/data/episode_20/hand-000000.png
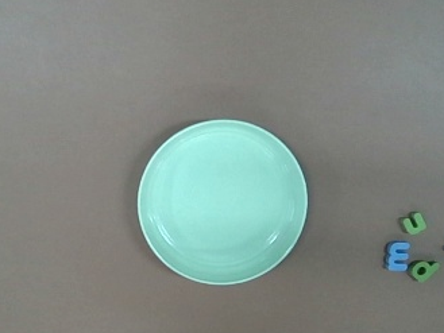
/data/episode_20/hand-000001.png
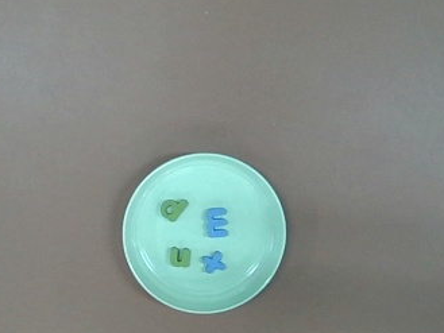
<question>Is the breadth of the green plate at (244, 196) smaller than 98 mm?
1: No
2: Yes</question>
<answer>1</answer>
